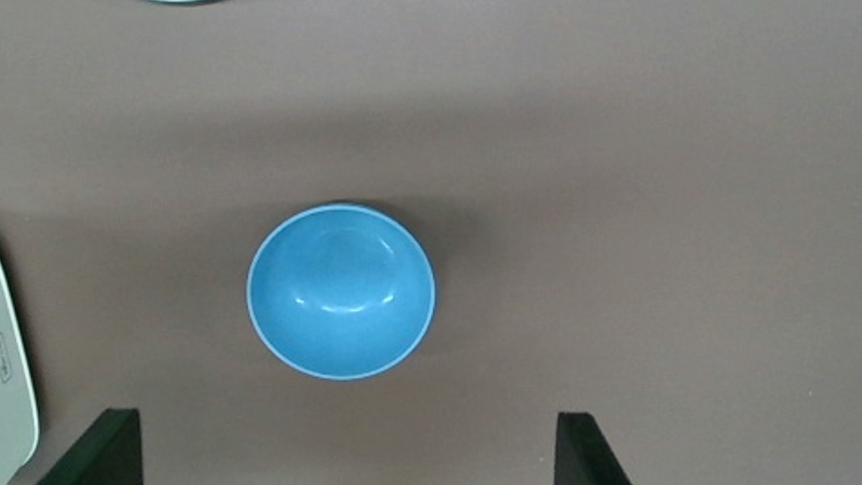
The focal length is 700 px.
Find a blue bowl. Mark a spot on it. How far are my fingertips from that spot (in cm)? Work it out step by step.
Where the fingertips would meet: pixel (352, 426), depth: about 16.4 cm
Blue bowl: pixel (341, 285), depth: about 55.0 cm
Forward = object depth - fingertip depth = 55.0 - 16.4 = 38.6 cm
Right of the fingertips: about -3.3 cm
Down from the fingertips: about 3.4 cm
Straight-line distance = sqrt(forward^2 + right^2 + down^2) = sqrt(38.6^2 + (-3.3)^2 + 3.4^2) = 38.9 cm
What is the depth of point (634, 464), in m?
0.601
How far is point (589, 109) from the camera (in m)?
0.521
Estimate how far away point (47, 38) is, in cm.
50.1
